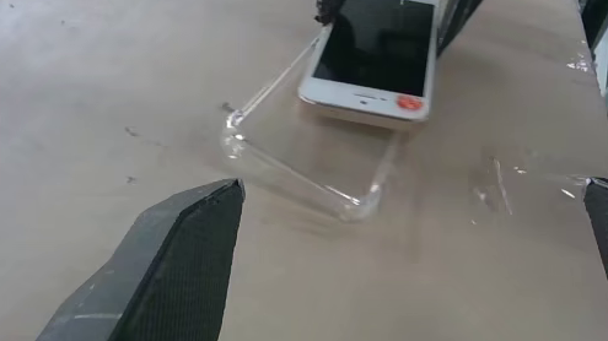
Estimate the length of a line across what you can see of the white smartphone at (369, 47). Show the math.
True size ≈ 5.7 cm
Edges: (319, 38), (435, 59)
Size in pixels = √((435 - 319)² + (59 - 38)²) = 118 px
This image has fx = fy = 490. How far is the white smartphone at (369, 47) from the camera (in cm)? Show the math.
Depth = focal length · true size / size in pixels = 490 · 5.7 / 118 = 23.7 cm
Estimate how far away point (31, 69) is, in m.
0.199
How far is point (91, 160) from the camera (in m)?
0.171
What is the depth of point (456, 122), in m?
0.227
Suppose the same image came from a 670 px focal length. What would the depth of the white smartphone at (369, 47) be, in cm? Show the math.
Depth = focal length · true size / size in pixels = 670 · 5.7 / 118 = 32.4 cm
